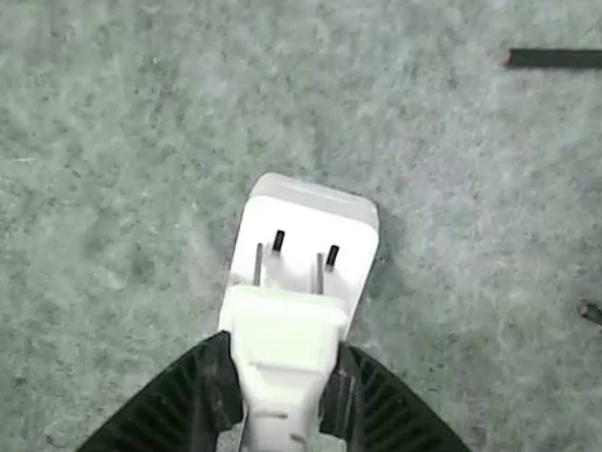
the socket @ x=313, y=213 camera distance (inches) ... 5
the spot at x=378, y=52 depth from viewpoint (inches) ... 5
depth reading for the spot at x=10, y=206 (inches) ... 6
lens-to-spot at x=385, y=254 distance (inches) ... 6
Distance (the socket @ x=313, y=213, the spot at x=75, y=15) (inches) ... 3
